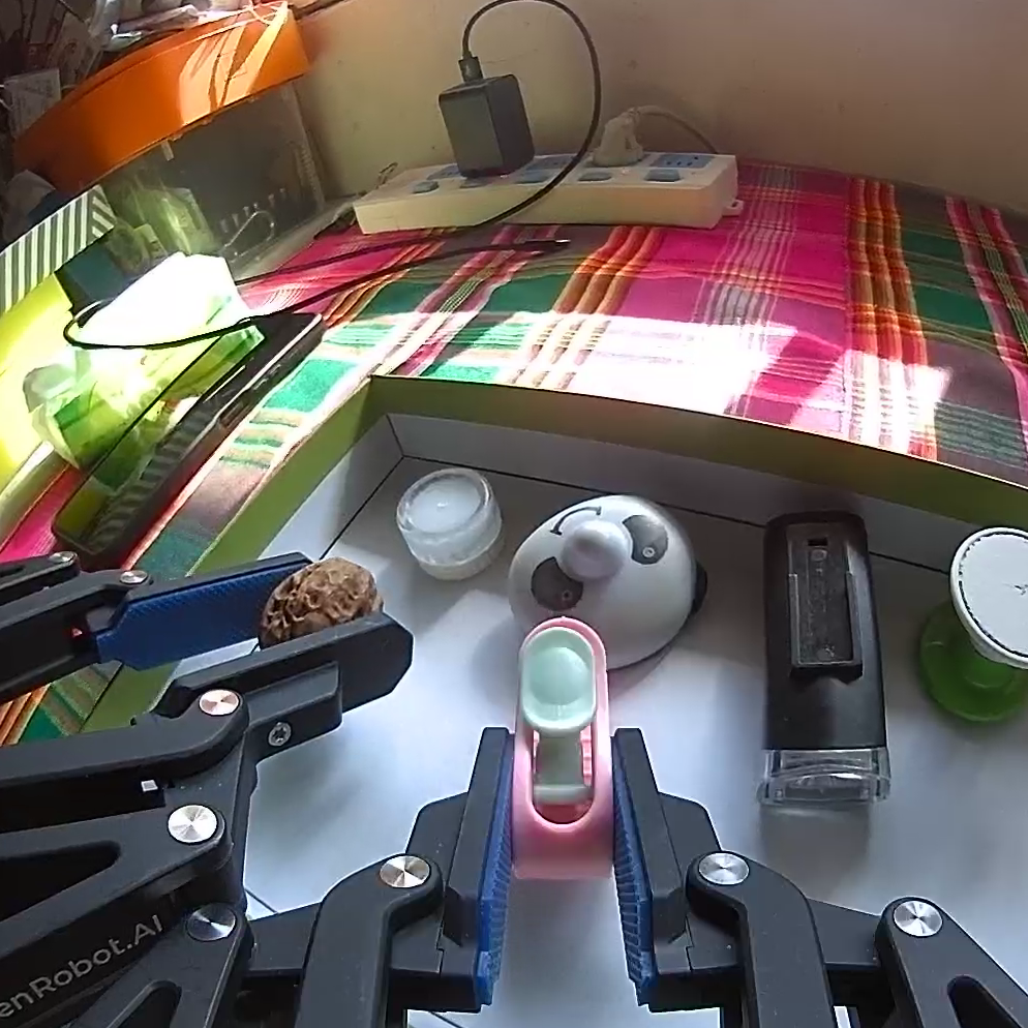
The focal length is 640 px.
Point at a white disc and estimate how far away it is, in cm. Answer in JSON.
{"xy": [1009, 620], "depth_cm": 10.2}
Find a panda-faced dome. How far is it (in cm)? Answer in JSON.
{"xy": [608, 578], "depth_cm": 14.3}
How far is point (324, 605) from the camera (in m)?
0.128
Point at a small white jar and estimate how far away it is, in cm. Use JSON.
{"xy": [448, 518], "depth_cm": 16.6}
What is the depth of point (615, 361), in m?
0.226
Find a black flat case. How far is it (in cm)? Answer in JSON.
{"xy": [825, 640], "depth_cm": 12.0}
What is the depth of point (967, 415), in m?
0.183
